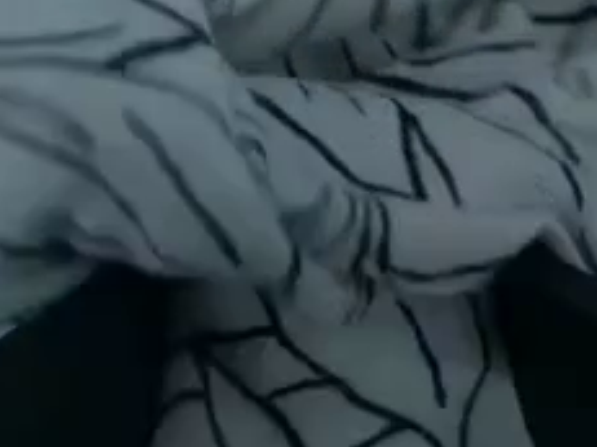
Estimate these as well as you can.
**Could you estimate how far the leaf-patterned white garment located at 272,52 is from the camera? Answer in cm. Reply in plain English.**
The z-distance from the camera to the leaf-patterned white garment located at 272,52 is 10.6 centimeters.

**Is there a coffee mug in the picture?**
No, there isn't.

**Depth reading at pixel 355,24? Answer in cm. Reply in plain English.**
From the viewpoint of this photo, pixel 355,24 is 10.8 centimeters away.

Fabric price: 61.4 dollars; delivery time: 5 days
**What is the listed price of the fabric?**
The fabric is listed at 61.4 dollars.

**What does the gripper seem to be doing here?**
Handling a piece of fabric

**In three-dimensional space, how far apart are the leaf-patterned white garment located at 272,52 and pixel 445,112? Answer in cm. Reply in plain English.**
Between the leaf-patterned white garment located at 272,52 and pixel 445,112, the distance is 2.3 centimeters.

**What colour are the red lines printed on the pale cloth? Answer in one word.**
Black

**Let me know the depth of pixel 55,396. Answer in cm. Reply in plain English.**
The z-distance from the camera to pixel 55,396 is 7.1 centimeters.

